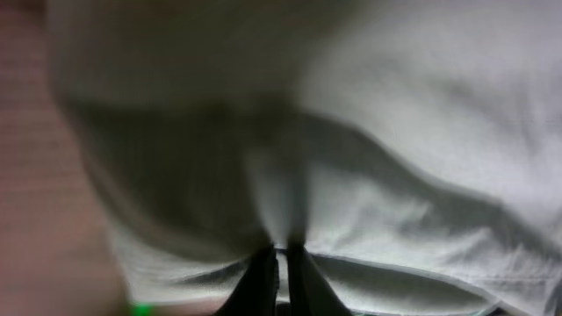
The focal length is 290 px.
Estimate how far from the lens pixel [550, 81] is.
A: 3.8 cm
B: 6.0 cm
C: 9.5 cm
C
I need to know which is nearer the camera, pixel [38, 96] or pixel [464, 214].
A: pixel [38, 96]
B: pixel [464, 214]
A
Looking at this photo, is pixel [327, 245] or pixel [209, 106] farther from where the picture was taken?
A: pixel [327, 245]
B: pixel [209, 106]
A
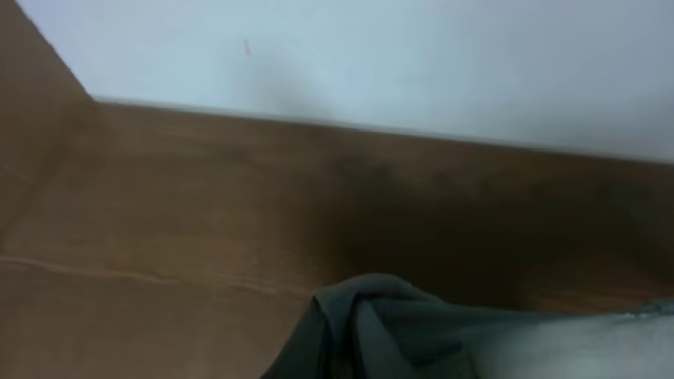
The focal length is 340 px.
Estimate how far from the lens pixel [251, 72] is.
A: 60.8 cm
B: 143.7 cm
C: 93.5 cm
A
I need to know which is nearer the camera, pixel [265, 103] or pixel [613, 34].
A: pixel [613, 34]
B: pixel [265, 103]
A
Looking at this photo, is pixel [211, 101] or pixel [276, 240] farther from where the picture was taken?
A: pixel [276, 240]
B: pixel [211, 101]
B
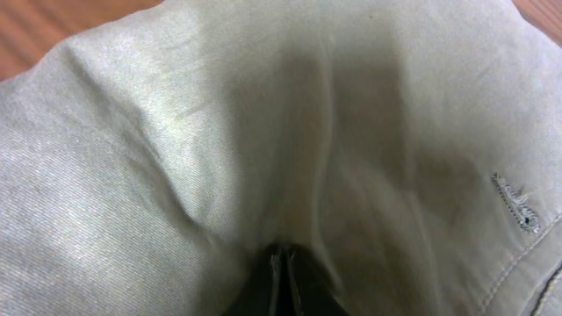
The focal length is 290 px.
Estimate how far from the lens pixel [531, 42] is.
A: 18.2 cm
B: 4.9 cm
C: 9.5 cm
A
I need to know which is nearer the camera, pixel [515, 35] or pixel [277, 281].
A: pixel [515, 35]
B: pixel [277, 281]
B
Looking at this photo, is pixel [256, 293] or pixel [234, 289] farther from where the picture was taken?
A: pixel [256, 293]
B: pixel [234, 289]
B
